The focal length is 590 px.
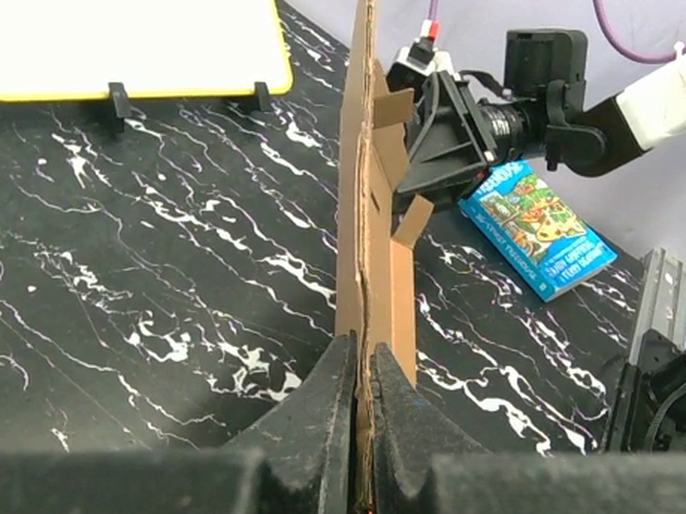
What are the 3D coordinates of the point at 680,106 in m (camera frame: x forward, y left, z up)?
(0.465, -0.274, 0.122)

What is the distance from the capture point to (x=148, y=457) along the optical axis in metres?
0.034

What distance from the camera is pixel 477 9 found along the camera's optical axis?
2.503 ft

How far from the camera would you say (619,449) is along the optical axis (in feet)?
1.660

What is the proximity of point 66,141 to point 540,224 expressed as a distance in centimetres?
48.4

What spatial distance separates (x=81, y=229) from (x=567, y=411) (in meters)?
0.431

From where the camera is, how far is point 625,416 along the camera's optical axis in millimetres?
536

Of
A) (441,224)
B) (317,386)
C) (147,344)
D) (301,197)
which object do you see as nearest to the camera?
(317,386)

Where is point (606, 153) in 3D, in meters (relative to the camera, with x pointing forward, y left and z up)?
(0.501, -0.228, 0.090)

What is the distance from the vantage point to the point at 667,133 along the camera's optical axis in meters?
0.477

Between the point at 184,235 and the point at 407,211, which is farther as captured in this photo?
the point at 184,235

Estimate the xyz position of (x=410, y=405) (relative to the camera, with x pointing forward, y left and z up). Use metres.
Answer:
(0.097, -0.011, -0.025)

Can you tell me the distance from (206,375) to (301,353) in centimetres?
7.5

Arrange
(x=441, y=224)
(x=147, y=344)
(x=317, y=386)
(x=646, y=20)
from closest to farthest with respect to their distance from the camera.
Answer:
(x=317, y=386) < (x=147, y=344) < (x=441, y=224) < (x=646, y=20)

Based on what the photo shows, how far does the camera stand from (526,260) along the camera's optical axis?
612 mm

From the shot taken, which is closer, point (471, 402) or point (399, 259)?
point (399, 259)

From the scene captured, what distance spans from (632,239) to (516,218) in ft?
0.843

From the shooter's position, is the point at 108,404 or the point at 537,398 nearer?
the point at 108,404

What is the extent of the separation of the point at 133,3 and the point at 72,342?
32.3 centimetres

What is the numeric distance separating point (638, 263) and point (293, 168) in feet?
1.545

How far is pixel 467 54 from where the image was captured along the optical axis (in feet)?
2.606

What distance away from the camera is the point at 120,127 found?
20.86 inches

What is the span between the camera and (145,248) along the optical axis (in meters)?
0.451
